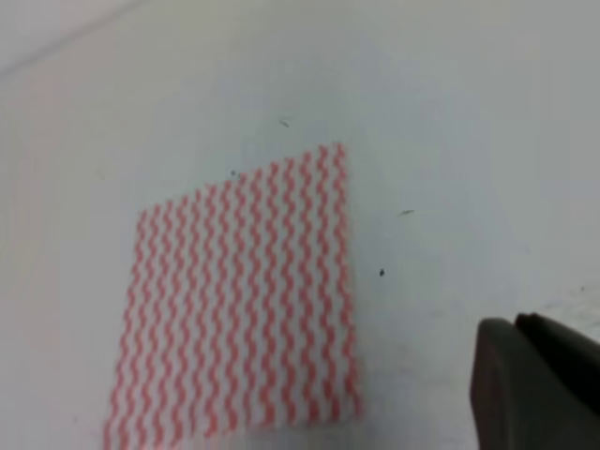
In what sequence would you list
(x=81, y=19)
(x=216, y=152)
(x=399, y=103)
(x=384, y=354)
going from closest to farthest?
(x=384, y=354) < (x=399, y=103) < (x=216, y=152) < (x=81, y=19)

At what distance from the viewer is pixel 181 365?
1.281 ft

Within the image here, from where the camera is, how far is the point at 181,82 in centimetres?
56.6

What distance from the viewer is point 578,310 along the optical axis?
0.29m

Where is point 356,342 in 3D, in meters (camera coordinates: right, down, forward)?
(0.040, 0.059, 0.337)

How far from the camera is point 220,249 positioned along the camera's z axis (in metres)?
0.42

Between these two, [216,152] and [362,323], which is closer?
[362,323]

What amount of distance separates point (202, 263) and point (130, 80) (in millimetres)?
284

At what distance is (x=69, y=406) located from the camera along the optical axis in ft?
1.40

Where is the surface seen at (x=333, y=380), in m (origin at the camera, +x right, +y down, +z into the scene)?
(0.025, 0.080, 0.330)

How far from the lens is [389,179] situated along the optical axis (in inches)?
15.19

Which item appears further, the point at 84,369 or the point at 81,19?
the point at 81,19

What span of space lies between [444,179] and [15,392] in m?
0.37

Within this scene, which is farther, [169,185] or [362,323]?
[169,185]

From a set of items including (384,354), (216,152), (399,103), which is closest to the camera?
(384,354)

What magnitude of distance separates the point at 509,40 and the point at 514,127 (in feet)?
0.25

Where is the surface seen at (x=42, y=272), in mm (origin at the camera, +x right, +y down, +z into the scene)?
(-224, 27, 522)

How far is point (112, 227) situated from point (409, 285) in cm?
28.4

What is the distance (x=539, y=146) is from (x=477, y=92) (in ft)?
0.21

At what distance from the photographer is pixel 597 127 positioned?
1.089 feet

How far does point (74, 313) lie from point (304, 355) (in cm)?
22.5

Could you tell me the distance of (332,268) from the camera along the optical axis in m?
0.37

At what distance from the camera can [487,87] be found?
0.39m
